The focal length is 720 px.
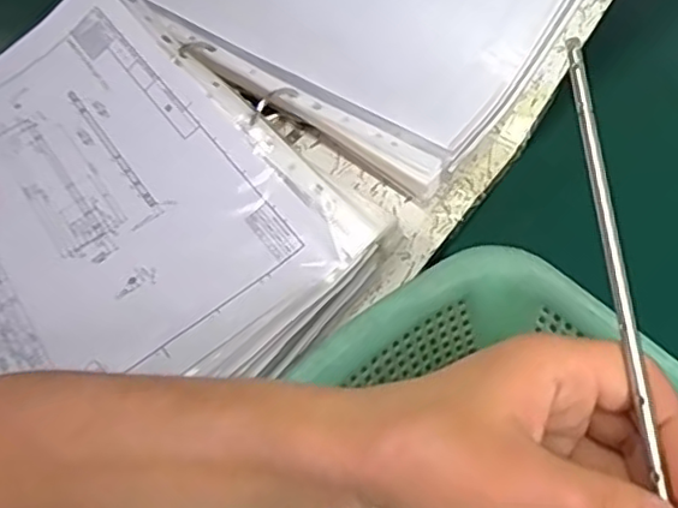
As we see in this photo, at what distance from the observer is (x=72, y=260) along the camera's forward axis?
0.430m

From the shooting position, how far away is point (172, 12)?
0.544 m

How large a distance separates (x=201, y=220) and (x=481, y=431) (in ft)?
0.833

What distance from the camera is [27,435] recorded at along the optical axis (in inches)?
11.39

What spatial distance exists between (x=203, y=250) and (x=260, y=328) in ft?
0.200

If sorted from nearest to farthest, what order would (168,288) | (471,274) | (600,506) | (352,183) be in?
1. (600,506)
2. (471,274)
3. (168,288)
4. (352,183)

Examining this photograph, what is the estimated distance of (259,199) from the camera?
1.420ft

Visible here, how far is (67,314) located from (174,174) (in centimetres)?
10.0

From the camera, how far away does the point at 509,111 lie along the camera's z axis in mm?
471

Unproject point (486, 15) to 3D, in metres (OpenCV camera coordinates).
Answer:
(0.107, -0.173, 0.490)

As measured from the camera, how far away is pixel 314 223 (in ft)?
1.380

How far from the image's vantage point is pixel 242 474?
0.256 m

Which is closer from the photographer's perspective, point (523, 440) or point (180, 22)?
point (523, 440)

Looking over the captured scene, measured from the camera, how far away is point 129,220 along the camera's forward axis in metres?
0.441

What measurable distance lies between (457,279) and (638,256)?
18.0cm

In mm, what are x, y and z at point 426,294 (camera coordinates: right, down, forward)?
(41, 17, 337)

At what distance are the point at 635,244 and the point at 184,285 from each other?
0.919 feet

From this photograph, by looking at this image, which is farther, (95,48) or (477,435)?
(95,48)

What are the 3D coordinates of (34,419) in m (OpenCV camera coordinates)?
(-0.113, 0.058, 0.292)

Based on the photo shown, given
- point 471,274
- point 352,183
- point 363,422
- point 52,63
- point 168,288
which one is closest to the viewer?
point 363,422

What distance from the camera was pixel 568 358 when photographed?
9.52 inches

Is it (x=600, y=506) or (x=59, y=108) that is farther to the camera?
(x=59, y=108)

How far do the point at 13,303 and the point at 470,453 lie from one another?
11.60 inches
